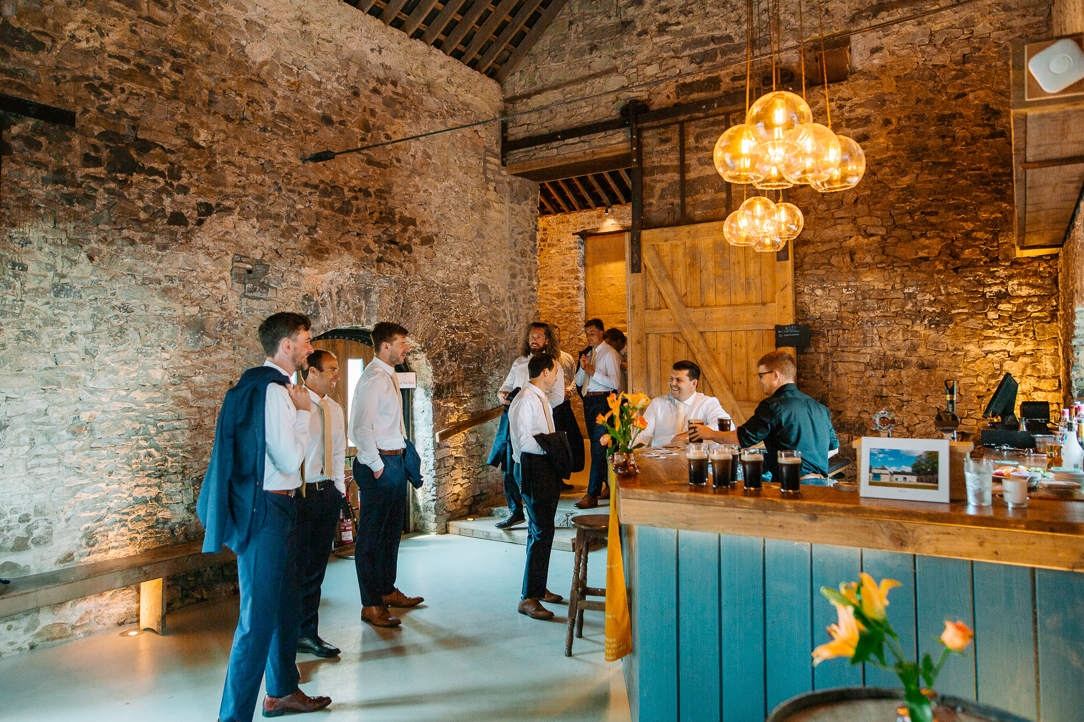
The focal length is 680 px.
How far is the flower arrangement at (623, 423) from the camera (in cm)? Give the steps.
Edges: (623, 393), (624, 453)
True size ≈ 32.0 cm
Size in pixels = √((624 - 623)² + (453 - 393)²) = 60 px
Distance = focal length × true size / size in pixels = 680 × 32.0 / 60 = 362.7 cm
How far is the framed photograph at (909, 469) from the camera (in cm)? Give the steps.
Edges: (858, 467), (949, 467)
True size ≈ 30.8 cm
Size in pixels = 949 - 858 = 91 px
Distance = focal length × true size / size in pixels = 680 × 30.8 / 91 = 230.2 cm
